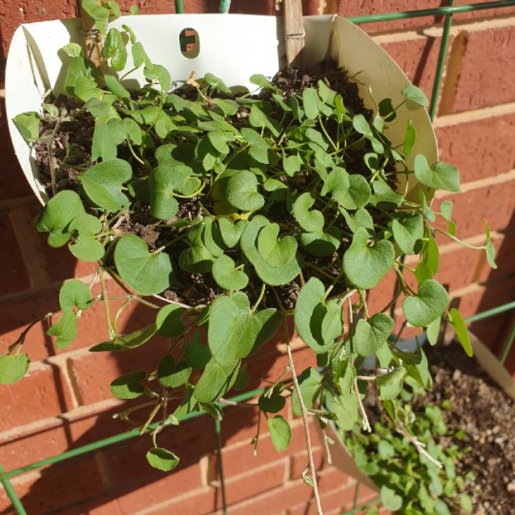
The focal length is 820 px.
nearer the camera, the kidney-shaped leaf at column 367, row 260 or the white plastic planter at column 215, row 55 - The kidney-shaped leaf.
the green leaf at column 312, row 316 → the kidney-shaped leaf at column 367, row 260 length - 4.6 centimetres.
dist the surface at column 152, row 0 to the white plastic planter at column 215, row 55 - 7.2 centimetres.
further back: the surface at column 152, row 0 or the green leaf at column 312, row 316 - The surface at column 152, row 0.
the surface at column 44, row 126 camera range - 51.5 centimetres.
nearest pick (the surface at column 110, row 174, the surface at column 462, row 76) - The surface at column 110, row 174.
distance the surface at column 110, row 174 to the surface at column 44, row 126 - 7.0 centimetres.
